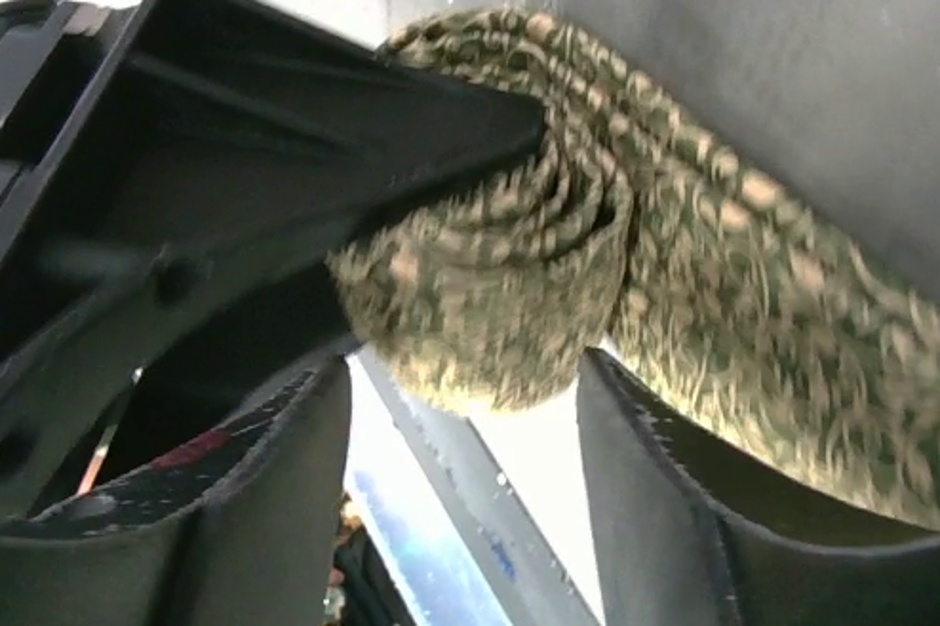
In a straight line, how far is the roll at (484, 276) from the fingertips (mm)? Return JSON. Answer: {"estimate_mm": 22}
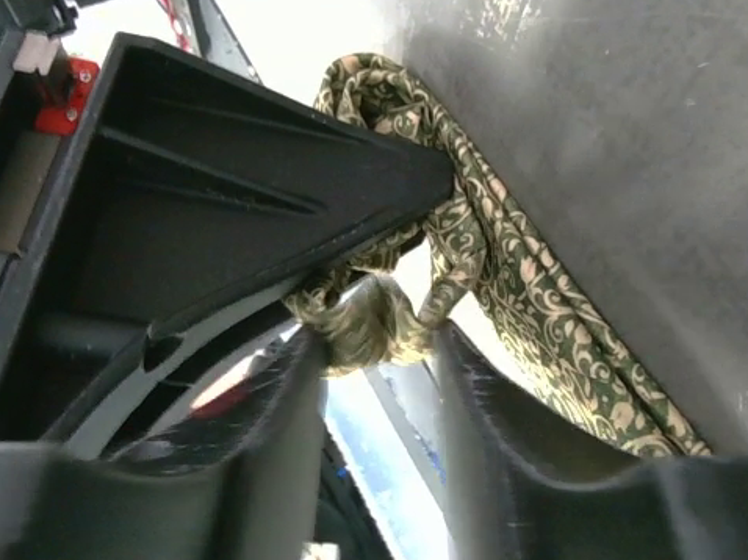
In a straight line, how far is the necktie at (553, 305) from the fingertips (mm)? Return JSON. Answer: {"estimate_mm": 43}
